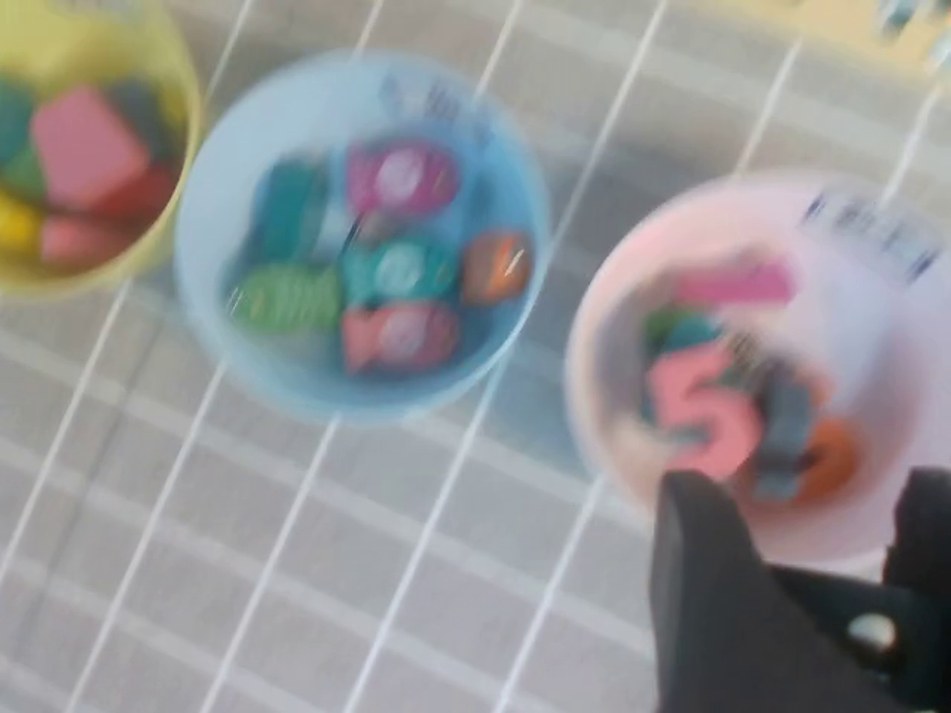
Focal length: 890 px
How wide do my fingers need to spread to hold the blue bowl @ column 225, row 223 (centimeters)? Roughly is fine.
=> 12 cm
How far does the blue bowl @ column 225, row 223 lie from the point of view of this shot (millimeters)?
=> 308 mm
